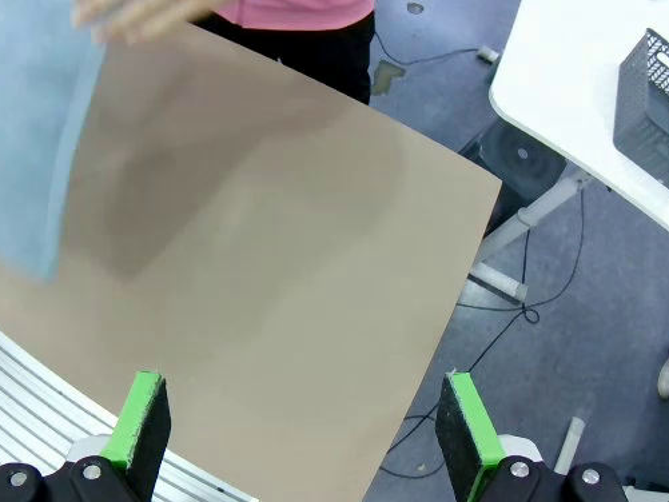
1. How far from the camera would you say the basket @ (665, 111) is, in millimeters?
925
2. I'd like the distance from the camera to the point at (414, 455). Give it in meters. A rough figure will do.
1.49
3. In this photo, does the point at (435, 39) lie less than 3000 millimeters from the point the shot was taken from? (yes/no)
yes
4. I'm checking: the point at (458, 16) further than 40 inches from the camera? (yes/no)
yes
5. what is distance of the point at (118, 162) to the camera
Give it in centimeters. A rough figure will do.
67
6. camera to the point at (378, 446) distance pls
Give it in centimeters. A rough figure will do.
61
